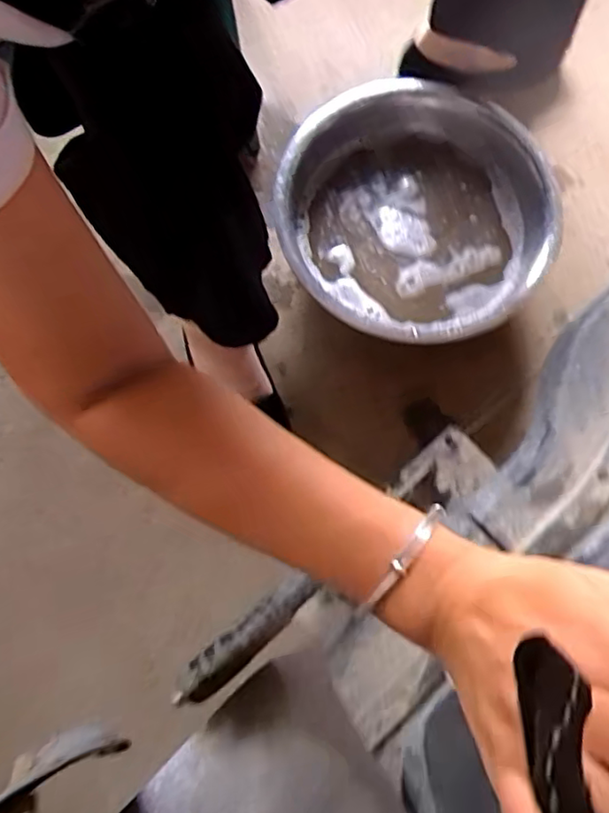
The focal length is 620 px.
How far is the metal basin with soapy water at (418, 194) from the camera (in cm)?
77.4
